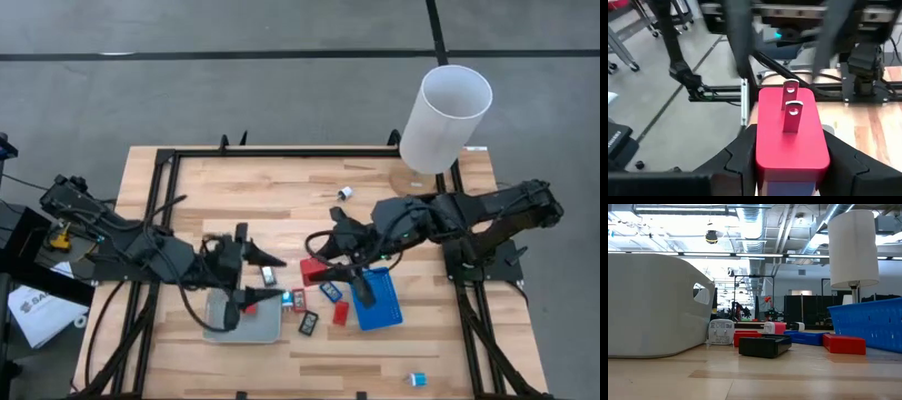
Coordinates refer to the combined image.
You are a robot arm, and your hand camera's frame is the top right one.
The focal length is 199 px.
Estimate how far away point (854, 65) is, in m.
0.544
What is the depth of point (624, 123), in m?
2.155
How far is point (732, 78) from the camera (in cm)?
246.9
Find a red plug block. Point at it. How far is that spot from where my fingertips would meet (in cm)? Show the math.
Where the fingertips would meet: pixel (785, 133), depth ≈ 10.9 cm
Red plug block: pixel (788, 138), depth ≈ 7.9 cm
Forward = object depth − fingertip depth = 7.9 − 10.9 = -3.0 cm
Right of the fingertips ≈ -0.2 cm
Down from the fingertips ≈ -0.3 cm
Total distance = √(forward² + right² + down²) = √((-3.0)² + (-0.2)² + (-0.3)²) = 3.0 cm
